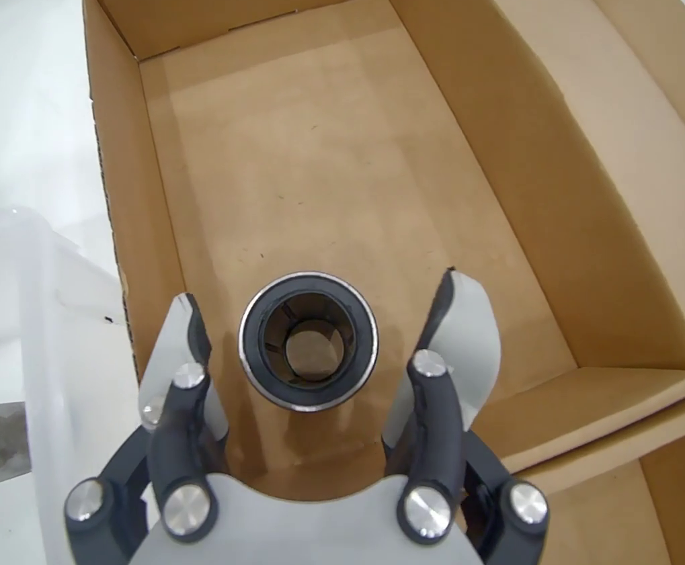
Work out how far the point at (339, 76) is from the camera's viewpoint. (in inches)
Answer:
Around 8.8 inches.
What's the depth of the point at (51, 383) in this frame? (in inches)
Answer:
Estimated at 3.4 inches.
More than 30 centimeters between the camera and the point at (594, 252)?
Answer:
No.
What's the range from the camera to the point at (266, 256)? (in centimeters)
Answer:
19.2 centimeters or so.
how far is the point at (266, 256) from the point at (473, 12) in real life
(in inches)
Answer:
That's roughly 7.0 inches.
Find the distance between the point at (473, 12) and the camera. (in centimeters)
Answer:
The point at (473, 12) sits about 17.4 centimeters away.
